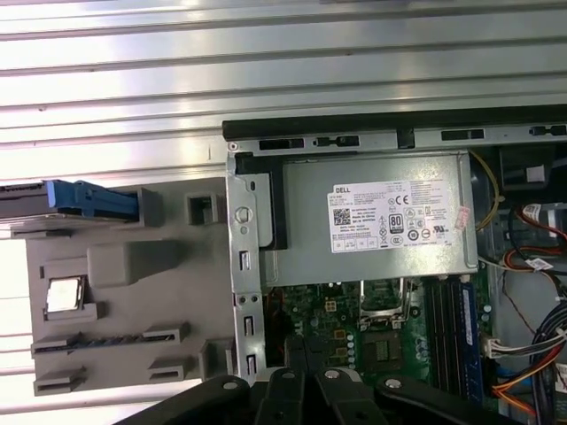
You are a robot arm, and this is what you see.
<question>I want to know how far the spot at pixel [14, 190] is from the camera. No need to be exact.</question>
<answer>Seen from the camera, the spot at pixel [14, 190] lies at a depth of 22cm.</answer>
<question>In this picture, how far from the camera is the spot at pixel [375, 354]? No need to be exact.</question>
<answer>In camera coordinates, the spot at pixel [375, 354] has a depth of 36cm.</answer>
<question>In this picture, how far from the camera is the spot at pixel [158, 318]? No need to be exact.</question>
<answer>The spot at pixel [158, 318] has a depth from the camera of 36cm.</answer>
